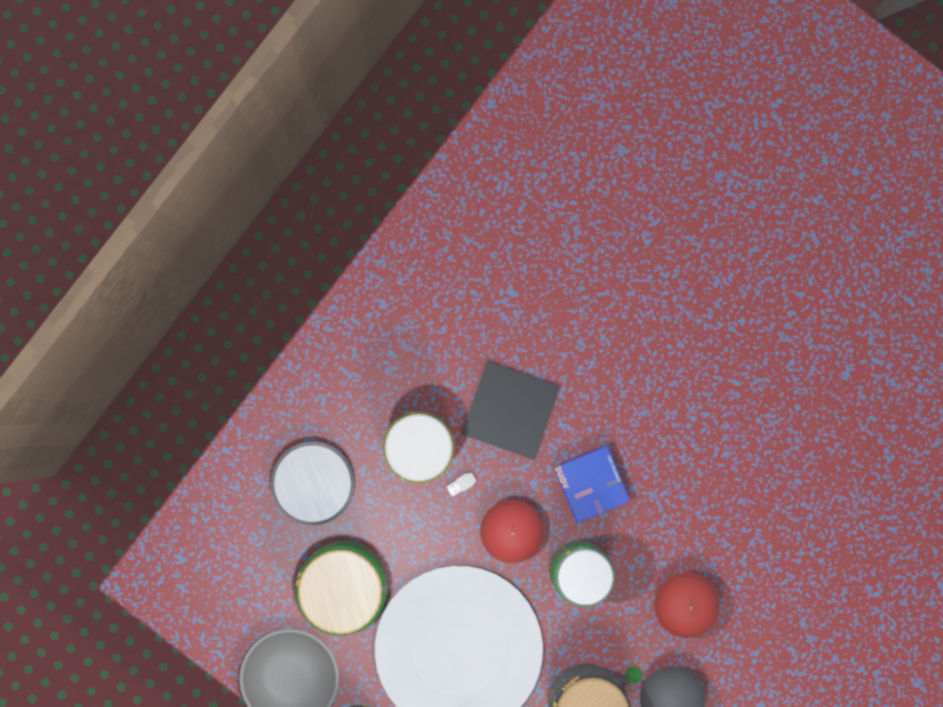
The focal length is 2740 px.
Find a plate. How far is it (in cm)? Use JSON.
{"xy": [459, 642], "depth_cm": 281.3}
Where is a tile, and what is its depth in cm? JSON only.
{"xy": [510, 411], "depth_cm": 281.4}
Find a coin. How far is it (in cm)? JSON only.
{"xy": [633, 675], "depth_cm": 281.6}
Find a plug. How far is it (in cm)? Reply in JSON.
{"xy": [461, 483], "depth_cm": 281.0}
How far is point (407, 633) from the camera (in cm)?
280.9
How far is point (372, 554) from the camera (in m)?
2.768
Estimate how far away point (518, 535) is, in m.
2.760
